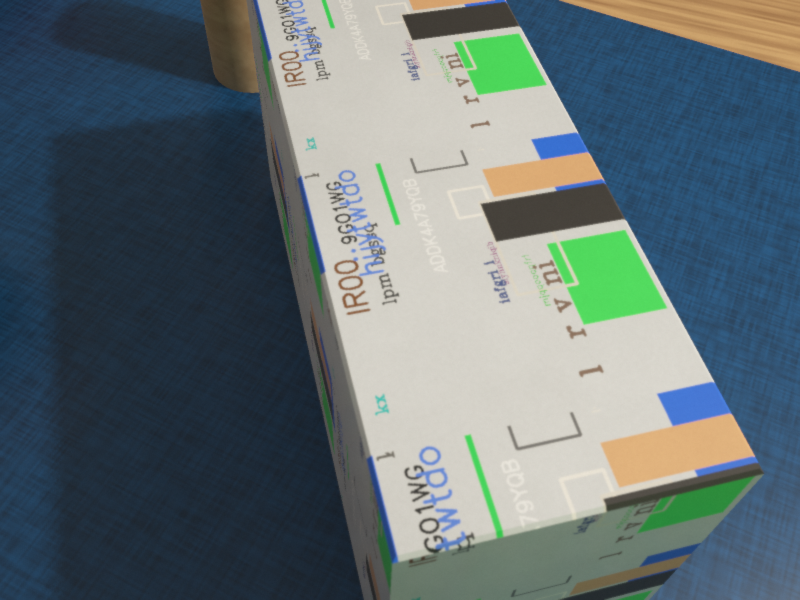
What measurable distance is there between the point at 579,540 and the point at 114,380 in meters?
0.163

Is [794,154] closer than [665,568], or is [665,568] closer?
[665,568]

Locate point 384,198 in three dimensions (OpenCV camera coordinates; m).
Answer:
(-0.003, -0.021, 0.172)

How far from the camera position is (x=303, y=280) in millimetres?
220

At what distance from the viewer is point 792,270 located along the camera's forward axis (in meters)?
0.287

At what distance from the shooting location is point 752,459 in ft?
0.456

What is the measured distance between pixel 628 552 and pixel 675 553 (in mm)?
16

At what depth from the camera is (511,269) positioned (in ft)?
0.530

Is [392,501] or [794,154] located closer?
[392,501]

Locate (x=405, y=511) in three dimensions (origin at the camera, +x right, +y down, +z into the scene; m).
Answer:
(0.001, 0.034, 0.132)

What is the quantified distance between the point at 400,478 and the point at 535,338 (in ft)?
0.123

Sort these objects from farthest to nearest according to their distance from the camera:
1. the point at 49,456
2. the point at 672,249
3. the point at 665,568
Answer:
the point at 672,249, the point at 49,456, the point at 665,568

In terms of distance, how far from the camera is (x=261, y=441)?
24.3cm

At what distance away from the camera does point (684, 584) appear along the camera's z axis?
221 mm

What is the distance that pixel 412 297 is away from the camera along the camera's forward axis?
0.157 m

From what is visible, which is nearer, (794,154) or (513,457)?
(513,457)

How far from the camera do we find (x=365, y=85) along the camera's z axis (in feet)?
0.633

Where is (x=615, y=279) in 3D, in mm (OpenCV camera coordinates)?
(42, -4, 161)

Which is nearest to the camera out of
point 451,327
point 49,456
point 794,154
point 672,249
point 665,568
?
point 451,327

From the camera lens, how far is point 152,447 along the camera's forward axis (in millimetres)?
240

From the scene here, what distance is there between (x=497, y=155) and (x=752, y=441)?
131 millimetres

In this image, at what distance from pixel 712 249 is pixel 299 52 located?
0.169m

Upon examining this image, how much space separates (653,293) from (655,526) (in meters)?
0.043
